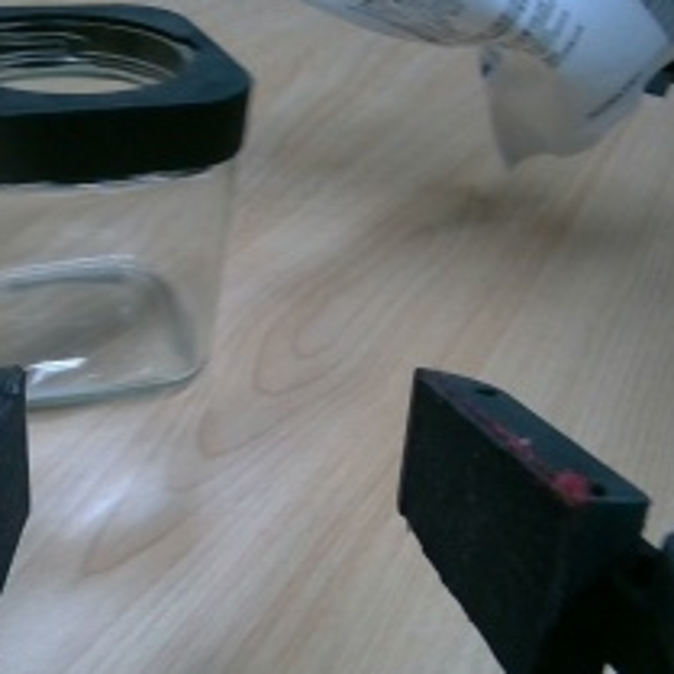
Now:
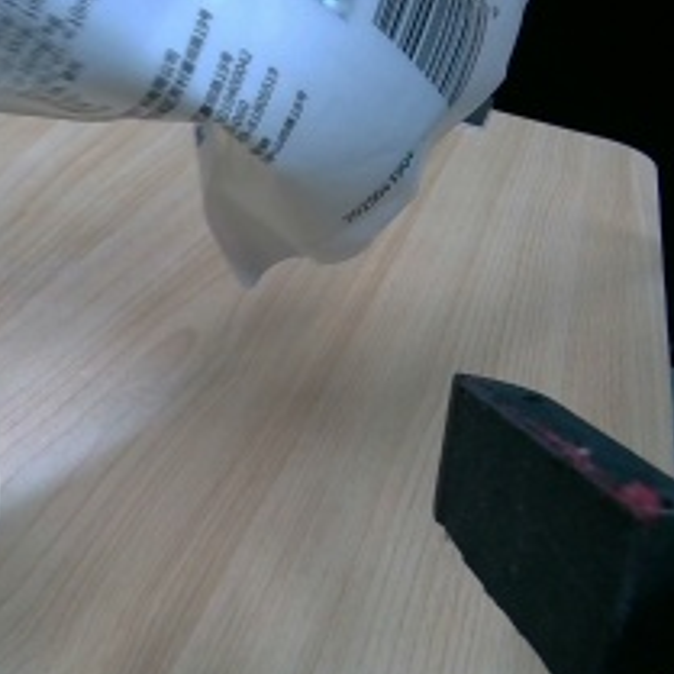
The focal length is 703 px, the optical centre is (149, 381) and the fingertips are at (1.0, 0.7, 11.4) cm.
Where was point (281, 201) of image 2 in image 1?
[550, 101]
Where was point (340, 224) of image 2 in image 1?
[583, 120]
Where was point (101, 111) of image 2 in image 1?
[460, 35]
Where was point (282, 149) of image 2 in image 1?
[564, 60]
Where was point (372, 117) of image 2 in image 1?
[619, 45]
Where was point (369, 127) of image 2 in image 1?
[616, 51]
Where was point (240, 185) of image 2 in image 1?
[521, 93]
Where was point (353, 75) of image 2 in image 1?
[611, 17]
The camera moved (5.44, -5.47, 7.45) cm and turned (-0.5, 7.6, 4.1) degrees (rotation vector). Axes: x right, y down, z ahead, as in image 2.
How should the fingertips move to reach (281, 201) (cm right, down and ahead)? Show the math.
Same point in image 1: (550, 101)
Lens distortion: small
With the camera's turn undone = (550, 101) rotated by (0.5, -7.6, -4.1) degrees = (416, 88)
Parallax in x = 416 - 281 = 135 px
Pixels from centre = 416 - 149 = 267 px
Depth = (focal length · move right - pixels from centre · move ahead) / parallax = (703 · 5.44 - 267 · 7.45) / 135 = (3824.32 - 1989.15) / 135 = 1835.17 / 135 = 13.6 cm
Right of the camera = (x - centre x) · depth / focal length = (281 - 149) · 13.6 / 703 = 2.6 cm
Down from the camera = (y - centre y) · depth / focal length = (201 - 381) · 13.6 / 703 = -3.5 cm
Offset = (right, down, depth) - fingertips = (2.6, -3.5, 13.6) - (1.0, 0.7, 11.4) = (1.6, -4.2, 2.2) cm
Between the fingers? no
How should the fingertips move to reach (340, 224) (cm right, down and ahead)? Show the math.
Same point in image 1: (583, 120)
Lens distortion: small
With the camera's turn undone = (583, 120) rotated by (0.5, -7.6, -4.1) degrees = (446, 105)
Parallax in y = 105 - 224 = -119 px
Pixels from centre = 105 - 381 = -276 px
Depth = (focal length · move down - pixels from centre · move ahead) / parallax = (703 · (-5.47) - (-276) · 7.45) / (-119) = (-3845.41 - (-2056.2)) / (-119) = -1789.21 / (-119) = 15.0 cm
Right of the camera = (x - centre x) · depth / focal length = (340 - 149) · 15.0 / 703 = 4.1 cm
Down from the camera = (y - centre y) · depth / focal length = (224 - 381) · 15.0 / 703 = -3.3 cm
Offset = (right, down, depth) - fingertips = (4.1, -3.3, 15.0) - (1.0, 0.7, 11.4) = (3.1, -4.0, 3.6) cm
Between the fingers? no
